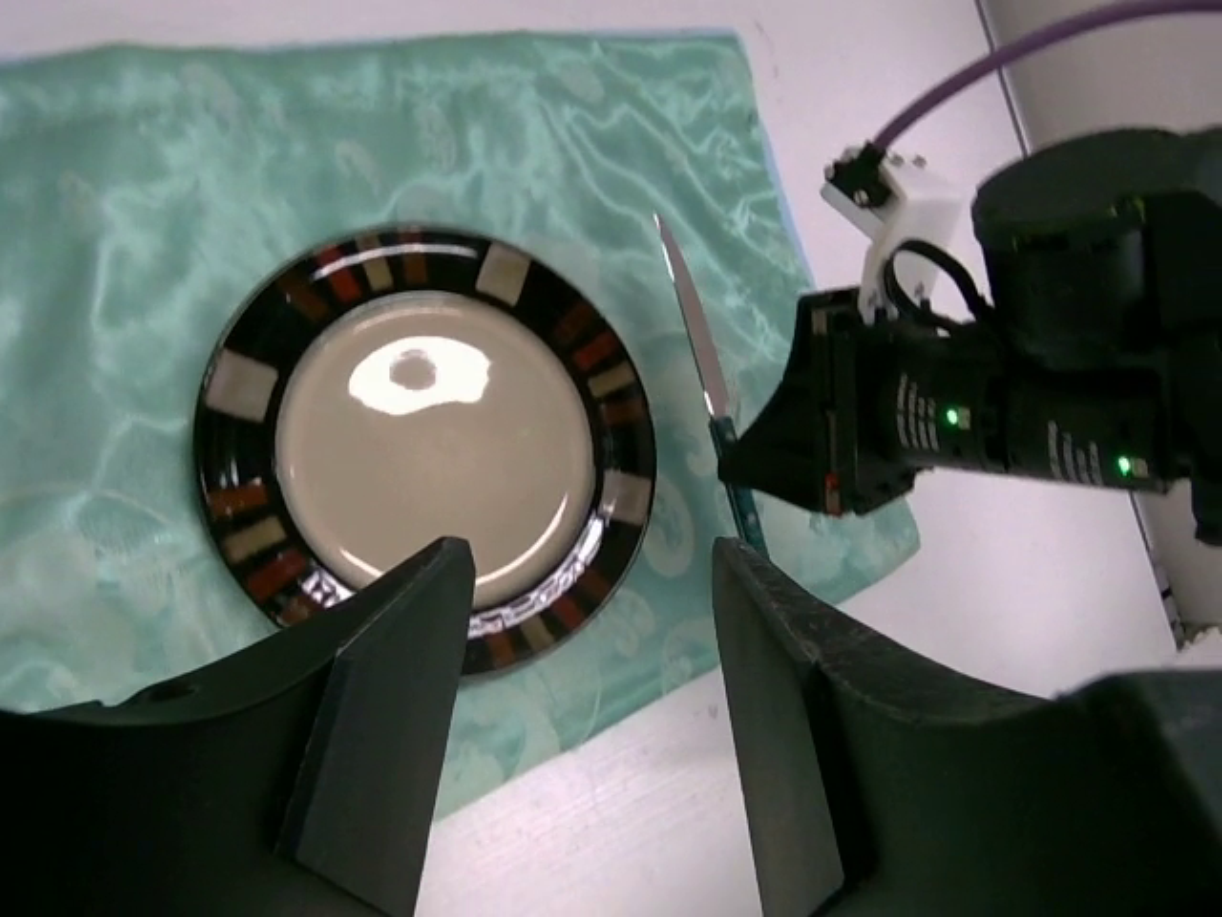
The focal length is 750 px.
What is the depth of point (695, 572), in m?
0.439
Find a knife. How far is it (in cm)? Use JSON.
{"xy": [722, 430], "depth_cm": 41.4}
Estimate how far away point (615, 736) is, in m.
0.406
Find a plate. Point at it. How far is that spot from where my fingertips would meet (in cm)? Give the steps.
Where the fingertips would meet: pixel (587, 550), depth ≈ 14.9 cm
Plate: pixel (413, 386), depth ≈ 37.3 cm
Forward = object depth − fingertip depth = 37.3 − 14.9 = 22.4 cm
Right of the fingertips ≈ -9.6 cm
Down from the fingertips ≈ -5.7 cm
Straight-line distance = √(forward² + right² + down²) = √(22.4² + (-9.6)² + (-5.7)²) = 25.0 cm
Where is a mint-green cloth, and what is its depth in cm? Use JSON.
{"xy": [167, 172], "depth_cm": 33.4}
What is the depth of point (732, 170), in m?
0.490
